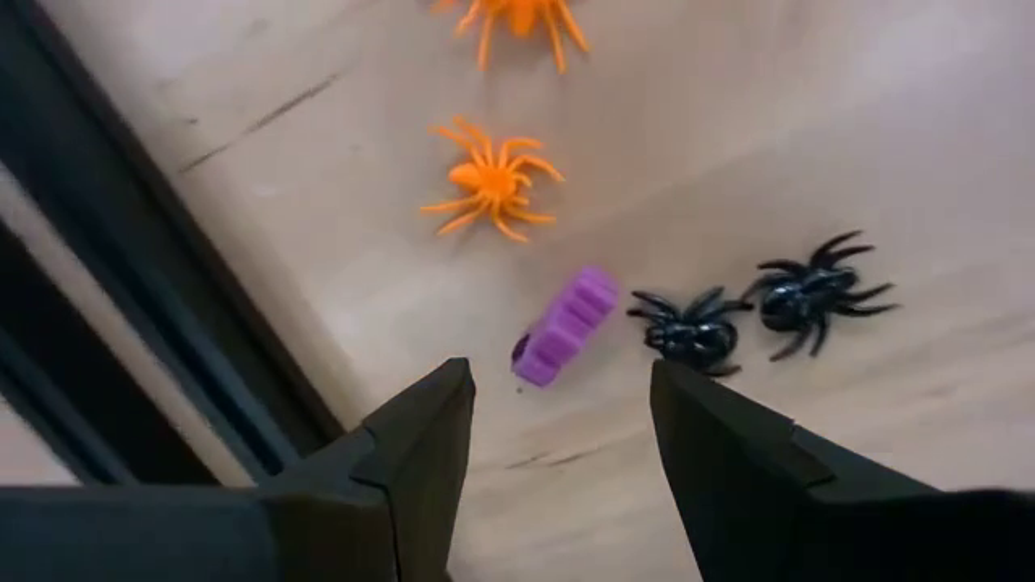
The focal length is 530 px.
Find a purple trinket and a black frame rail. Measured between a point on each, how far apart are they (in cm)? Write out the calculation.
Purple trinket: pixel (565, 324), depth: about 12.7 cm
Black frame rail: pixel (146, 324), depth: about 13.0 cm
Difference in the image plane: about 10.5 cm
Depth difference = 13.0 - 12.7 = 0.3 cm
Total distance = sqrt(difference in the image plane^2 + depth difference^2) = sqrt(10.5^2 + 0.3^2) = 10.5 cm
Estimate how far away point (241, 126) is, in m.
0.12
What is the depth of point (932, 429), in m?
0.13
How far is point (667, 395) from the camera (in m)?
0.10
